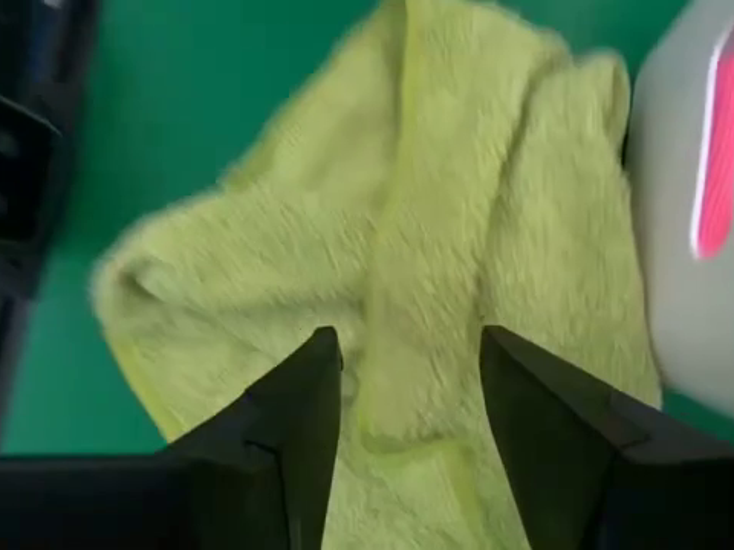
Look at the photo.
### Sideways distance, fingertips to the yellow microfiber towel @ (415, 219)?
Right by 0.4 centimetres.

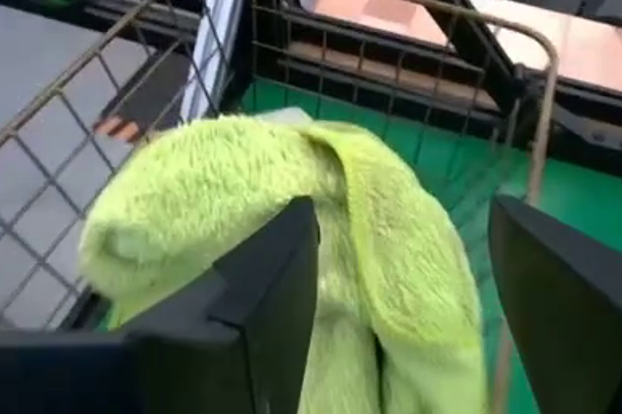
### Sideways distance, fingertips to the yellow microfiber towel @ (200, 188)?
Left by 6.0 centimetres.

